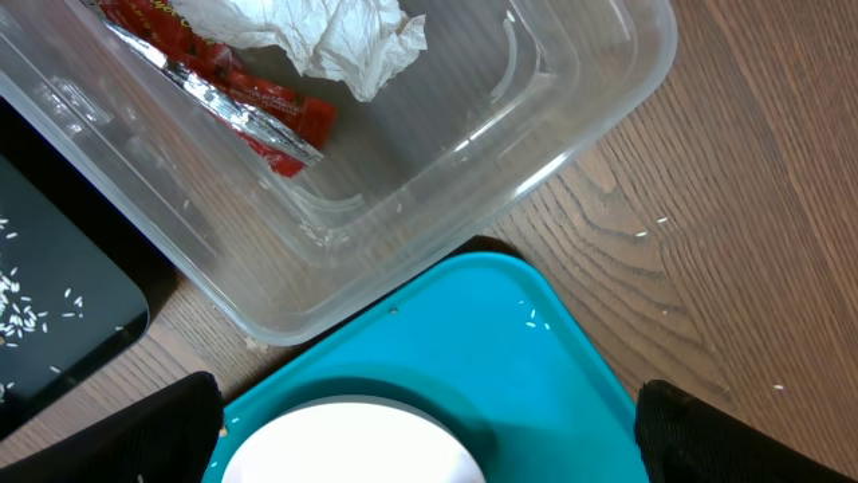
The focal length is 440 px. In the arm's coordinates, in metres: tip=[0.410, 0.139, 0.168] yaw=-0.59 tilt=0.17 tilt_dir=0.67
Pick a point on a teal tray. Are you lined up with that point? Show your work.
Teal tray: at (469, 348)
Spot straight below the gripper: (415, 214)
Gap right in the image ≈ 0.036 m
Gap up in the image ≈ -0.090 m
Image right, in the arm's axes = (cos(yaw), sin(yaw)) = (cos(-0.59), sin(-0.59)) = (0.831, -0.556)
Image up, in the arm's axes = (-sin(yaw), cos(yaw)) = (0.556, 0.831)
Move = gap right × image right + gap up × image up = 0.036 × (0.831, -0.556) + (-0.090) × (0.556, 0.831) = (-0.020, -0.095) m
Target = tip + move = (0.410, 0.139) + (-0.020, -0.095) = (0.390, 0.044) m
Length of the move = √((-0.020)² + (-0.095)²) = 0.097 m
Lined up (within 0.02 m)? 0.097 ≥ 0.02, so no
